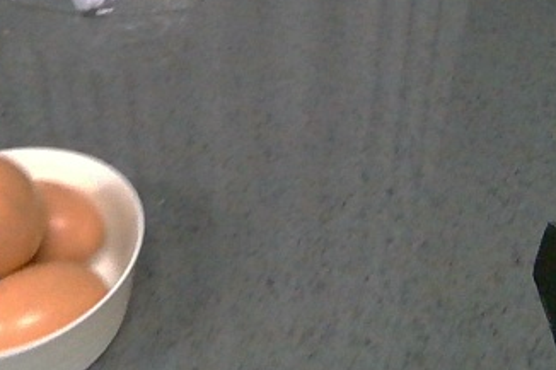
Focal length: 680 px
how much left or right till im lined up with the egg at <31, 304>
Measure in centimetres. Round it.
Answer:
7 cm to the left
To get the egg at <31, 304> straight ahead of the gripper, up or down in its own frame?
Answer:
down
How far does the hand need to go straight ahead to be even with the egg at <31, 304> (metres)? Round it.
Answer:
approx. 0.10 m
